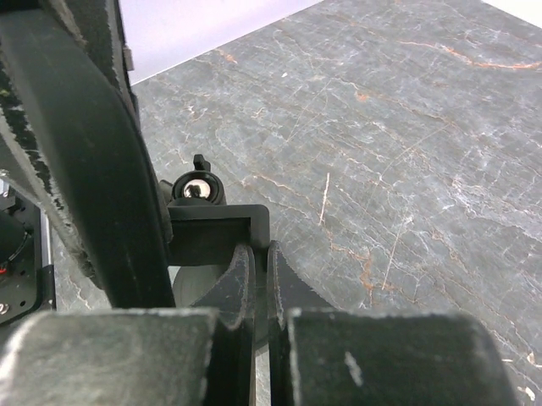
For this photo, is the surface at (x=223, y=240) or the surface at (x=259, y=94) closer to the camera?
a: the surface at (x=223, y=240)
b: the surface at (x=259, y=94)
a: the surface at (x=223, y=240)
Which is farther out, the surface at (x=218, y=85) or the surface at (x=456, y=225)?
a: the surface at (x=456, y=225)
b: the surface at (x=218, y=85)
b: the surface at (x=218, y=85)
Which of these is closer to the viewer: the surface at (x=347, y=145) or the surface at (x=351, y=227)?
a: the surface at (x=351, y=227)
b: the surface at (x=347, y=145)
a: the surface at (x=351, y=227)
